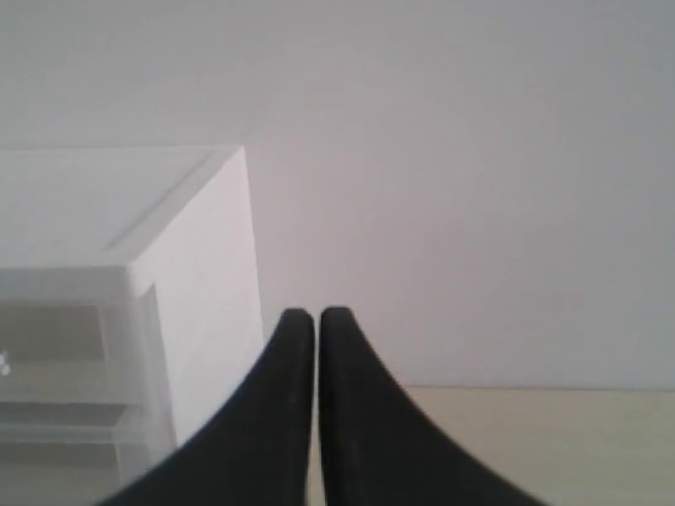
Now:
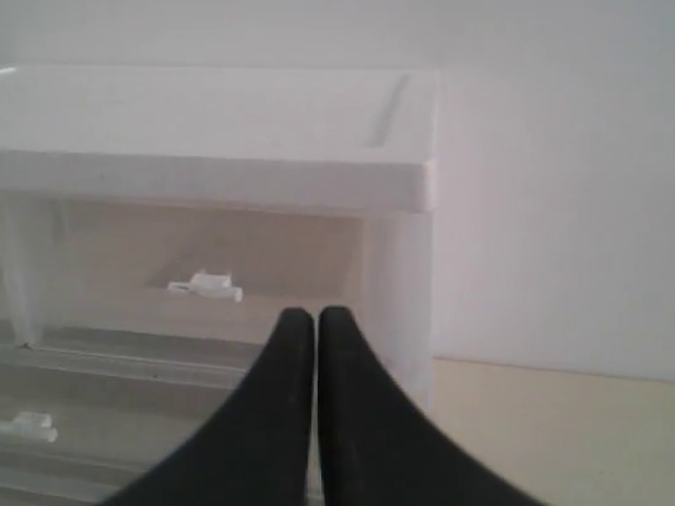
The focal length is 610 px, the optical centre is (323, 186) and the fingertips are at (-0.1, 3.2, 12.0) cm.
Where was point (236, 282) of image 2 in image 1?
[8, 358]
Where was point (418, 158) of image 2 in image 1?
[126, 259]
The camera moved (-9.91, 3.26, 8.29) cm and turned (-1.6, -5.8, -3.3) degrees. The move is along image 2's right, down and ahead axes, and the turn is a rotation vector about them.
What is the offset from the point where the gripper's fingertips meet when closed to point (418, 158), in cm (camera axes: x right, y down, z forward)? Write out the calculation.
In image 1: (126, 259)
Lens distortion: small
Without the rotation = (126, 259) rotated by (1.6, 5.8, 3.3) degrees = (189, 231)
Shift in x = 189 - 418 = -229 px
Pixels from centre = 189 - 323 = -134 px
Depth = (focal length × move right - pixels from centre × move ahead) / shift = (610 × (-9.91) - (-134) × 8.29) / (-229) = (-6045.1 - (-1110.86)) / (-229) = -4934.24 / (-229) = 21.5 cm
Right of the camera = (x - centre x) × depth / focal length = (418 - 323) × 21.5 / 610 = 3.3 cm
Down from the camera = (y - centre y) × depth / focal length = (158 - 186) × 21.5 / 610 = -1.0 cm
From the fingertips = (right, down, depth) - fingertips = (3.3, -1.0, 21.5) - (-0.1, 3.2, 12.0) = (3.4, -4.2, 9.5) cm
Would closing now pinch that exact spot? no
